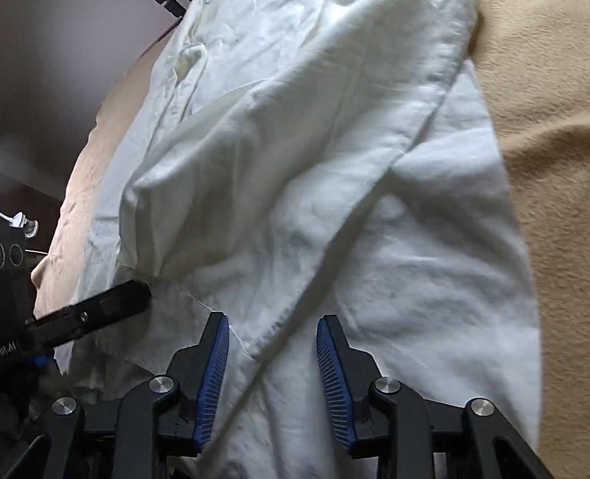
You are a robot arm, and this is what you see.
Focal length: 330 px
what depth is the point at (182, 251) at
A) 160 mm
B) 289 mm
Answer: A)
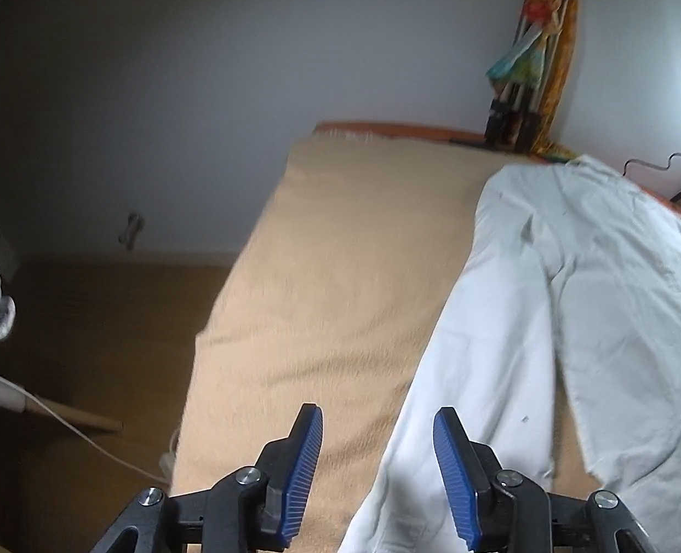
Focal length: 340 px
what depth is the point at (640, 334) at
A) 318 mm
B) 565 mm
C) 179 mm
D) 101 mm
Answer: C)
